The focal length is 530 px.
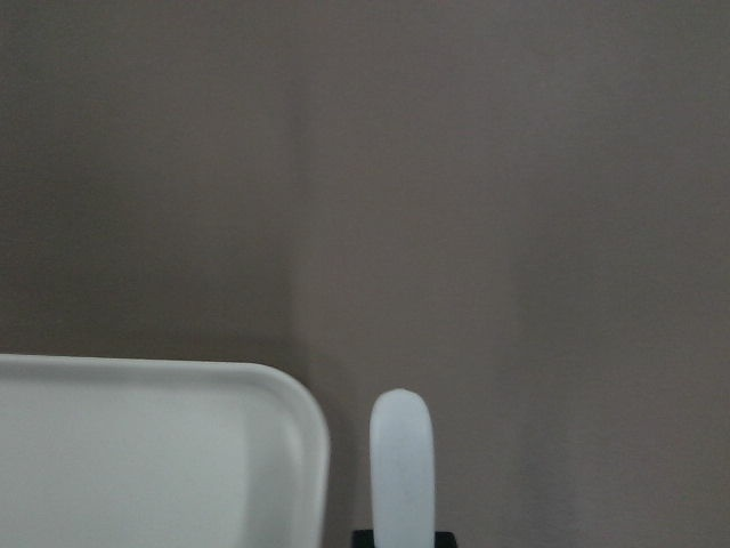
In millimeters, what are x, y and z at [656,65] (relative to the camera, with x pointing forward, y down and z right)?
(251, -100, 138)

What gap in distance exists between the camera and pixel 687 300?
0.251 m

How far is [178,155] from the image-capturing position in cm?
22.6

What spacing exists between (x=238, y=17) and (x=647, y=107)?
192 millimetres

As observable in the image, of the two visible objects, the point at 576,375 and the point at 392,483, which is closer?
the point at 392,483

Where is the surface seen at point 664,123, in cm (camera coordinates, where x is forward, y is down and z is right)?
(25.1, -7.3, 14.2)

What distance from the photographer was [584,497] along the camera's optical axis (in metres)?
0.244

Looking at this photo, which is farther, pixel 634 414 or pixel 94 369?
pixel 634 414

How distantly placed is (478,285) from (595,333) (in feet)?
0.198

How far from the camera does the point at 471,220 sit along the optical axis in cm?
24.0

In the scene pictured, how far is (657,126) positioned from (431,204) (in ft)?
0.381

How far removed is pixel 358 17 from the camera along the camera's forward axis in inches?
9.25

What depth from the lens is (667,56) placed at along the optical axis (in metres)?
0.252

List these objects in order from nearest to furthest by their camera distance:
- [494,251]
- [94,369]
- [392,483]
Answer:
[392,483] → [94,369] → [494,251]

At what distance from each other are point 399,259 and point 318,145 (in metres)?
0.061

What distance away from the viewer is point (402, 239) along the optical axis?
0.236 m

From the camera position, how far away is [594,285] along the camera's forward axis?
0.246 m

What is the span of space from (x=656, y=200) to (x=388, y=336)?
0.143m

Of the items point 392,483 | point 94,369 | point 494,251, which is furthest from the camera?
point 494,251

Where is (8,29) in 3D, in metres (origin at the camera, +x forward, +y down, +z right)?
(0.219, -0.103, -0.149)

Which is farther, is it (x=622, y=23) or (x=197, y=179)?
(x=622, y=23)

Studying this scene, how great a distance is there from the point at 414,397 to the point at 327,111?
13.1 cm

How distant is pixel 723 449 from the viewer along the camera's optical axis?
25.2 centimetres
